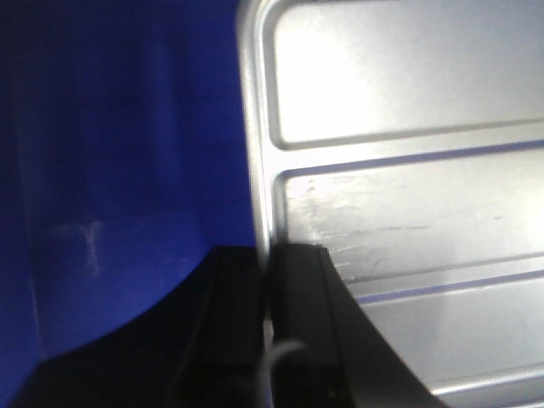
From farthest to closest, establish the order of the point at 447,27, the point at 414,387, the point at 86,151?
the point at 86,151
the point at 447,27
the point at 414,387

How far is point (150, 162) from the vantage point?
0.834 feet

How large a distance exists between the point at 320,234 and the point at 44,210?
181 mm

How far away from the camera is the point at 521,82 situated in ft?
0.45

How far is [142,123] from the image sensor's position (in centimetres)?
25.5

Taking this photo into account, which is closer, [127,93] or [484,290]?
[484,290]

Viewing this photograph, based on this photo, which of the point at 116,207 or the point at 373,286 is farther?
the point at 116,207

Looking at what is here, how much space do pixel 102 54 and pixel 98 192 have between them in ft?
0.27

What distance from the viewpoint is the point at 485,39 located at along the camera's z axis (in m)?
0.13

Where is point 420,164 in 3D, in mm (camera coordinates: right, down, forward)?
(52, -7, 140)

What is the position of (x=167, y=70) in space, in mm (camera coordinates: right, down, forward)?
(-58, -69, 257)

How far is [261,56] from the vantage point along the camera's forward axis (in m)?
0.12

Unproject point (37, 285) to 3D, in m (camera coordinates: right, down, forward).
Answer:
(-0.129, 0.058, 0.242)

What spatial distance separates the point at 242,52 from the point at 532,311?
5.37 inches

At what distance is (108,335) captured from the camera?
70mm

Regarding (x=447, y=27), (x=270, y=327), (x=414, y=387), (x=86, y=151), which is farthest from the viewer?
(x=86, y=151)

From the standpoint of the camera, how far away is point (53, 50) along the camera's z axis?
0.828ft

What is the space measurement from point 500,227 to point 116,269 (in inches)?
7.90

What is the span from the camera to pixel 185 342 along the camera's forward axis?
0.220 feet

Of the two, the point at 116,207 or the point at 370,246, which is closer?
the point at 370,246

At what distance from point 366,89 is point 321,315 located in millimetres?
78

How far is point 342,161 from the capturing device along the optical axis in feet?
0.45

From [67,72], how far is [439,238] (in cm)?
22.5
